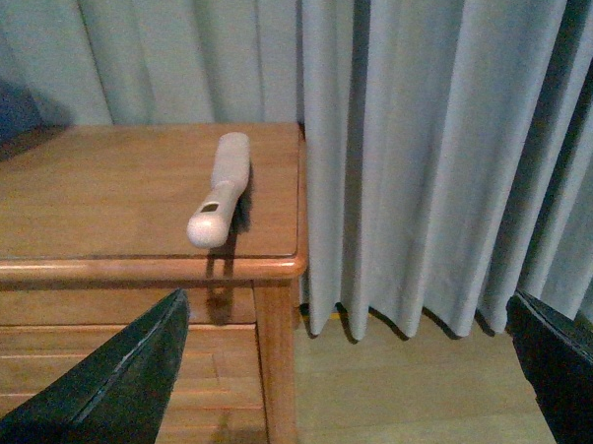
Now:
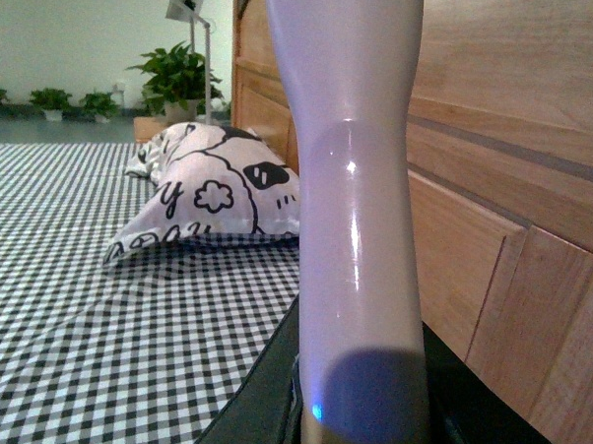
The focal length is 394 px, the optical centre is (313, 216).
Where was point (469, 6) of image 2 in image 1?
out of view
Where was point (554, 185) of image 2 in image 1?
out of view
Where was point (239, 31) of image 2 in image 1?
out of view
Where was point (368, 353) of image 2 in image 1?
moved
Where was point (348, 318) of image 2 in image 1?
moved
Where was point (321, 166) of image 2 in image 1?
moved
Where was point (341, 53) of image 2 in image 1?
moved
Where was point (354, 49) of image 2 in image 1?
moved
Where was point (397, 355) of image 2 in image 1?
on the gripper
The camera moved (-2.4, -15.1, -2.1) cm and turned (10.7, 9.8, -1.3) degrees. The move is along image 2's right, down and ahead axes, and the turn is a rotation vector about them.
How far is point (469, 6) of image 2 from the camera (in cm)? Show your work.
Match in image 1: out of view, so can't triangulate
Depth ≈ 41.5 cm
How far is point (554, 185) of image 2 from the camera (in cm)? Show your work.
Match in image 1: out of view, so can't triangulate
Depth ≈ 33.2 cm
